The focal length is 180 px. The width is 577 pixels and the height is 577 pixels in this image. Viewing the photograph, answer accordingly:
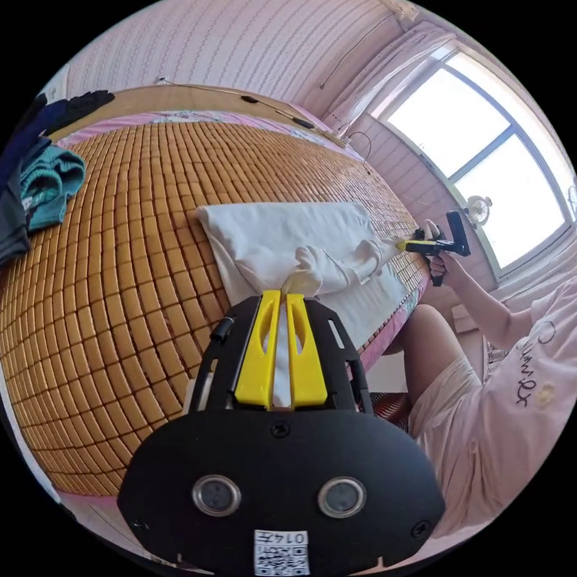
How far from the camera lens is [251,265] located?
27.9 cm

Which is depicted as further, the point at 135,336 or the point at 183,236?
the point at 183,236

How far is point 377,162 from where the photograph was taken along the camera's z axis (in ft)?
5.00

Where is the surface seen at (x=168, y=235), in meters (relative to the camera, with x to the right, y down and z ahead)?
(-0.193, -0.086, 0.238)

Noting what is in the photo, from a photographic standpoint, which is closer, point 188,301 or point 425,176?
point 188,301

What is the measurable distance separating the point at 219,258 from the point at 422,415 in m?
0.59

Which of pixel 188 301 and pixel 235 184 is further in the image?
pixel 235 184

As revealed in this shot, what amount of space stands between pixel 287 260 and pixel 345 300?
0.481ft

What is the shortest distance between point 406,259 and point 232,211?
0.70 metres

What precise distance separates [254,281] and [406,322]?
22.49 inches

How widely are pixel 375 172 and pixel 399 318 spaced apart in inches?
50.47

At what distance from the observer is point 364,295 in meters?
0.40

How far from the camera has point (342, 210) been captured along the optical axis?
51.5 centimetres

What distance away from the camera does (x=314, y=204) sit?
0.46m

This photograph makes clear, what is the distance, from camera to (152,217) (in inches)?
9.24

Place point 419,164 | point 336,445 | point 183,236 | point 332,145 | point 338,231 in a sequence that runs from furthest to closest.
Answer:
point 419,164 → point 332,145 → point 338,231 → point 183,236 → point 336,445

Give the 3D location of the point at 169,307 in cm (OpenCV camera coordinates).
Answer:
(-15.8, 2.5, 20.2)

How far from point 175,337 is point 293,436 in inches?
8.23

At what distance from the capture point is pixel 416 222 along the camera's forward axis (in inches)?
57.87

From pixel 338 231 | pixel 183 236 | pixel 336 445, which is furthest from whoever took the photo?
pixel 338 231

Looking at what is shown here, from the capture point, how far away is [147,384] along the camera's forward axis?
151mm

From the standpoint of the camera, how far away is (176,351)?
0.611 ft

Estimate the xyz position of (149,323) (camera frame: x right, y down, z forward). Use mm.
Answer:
(-177, 45, 181)
